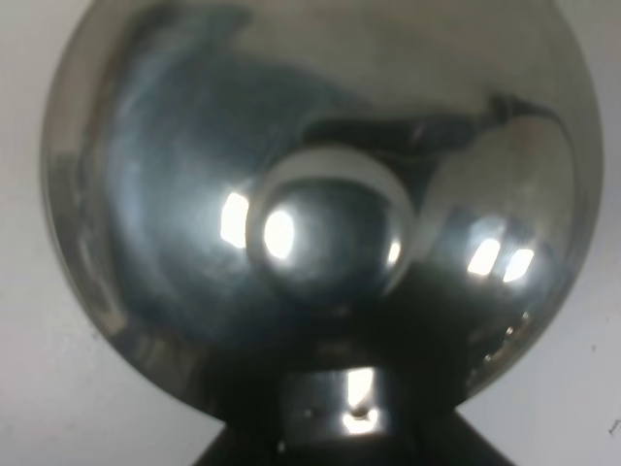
Prompt: How far does the camera sit from the spot at pixel [17, 366]?
Response: 7.6 in

Prompt: How far is the spot at pixel [597, 358] from the spot at pixel [509, 422]?
Response: 1.4 in

Prompt: For the spot at pixel [597, 358] and the spot at pixel [159, 42], how much farther from the camera is the first?
Response: 1.1 in

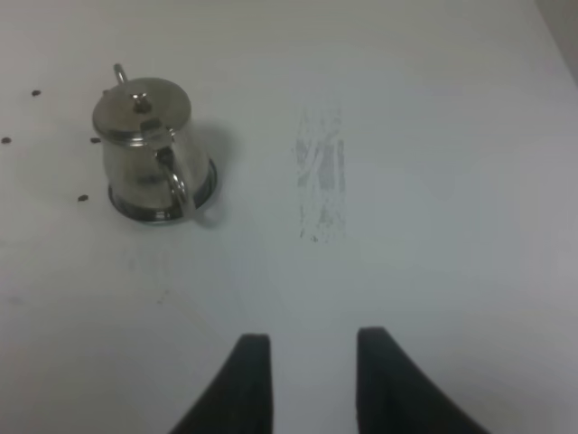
Prompt: How far does the camera sit from the spot at pixel [14, 391]?
Response: 14.8 in

Prompt: How far is the spot at pixel [14, 391] from the spot at pixel [75, 316]?
Response: 2.5 in

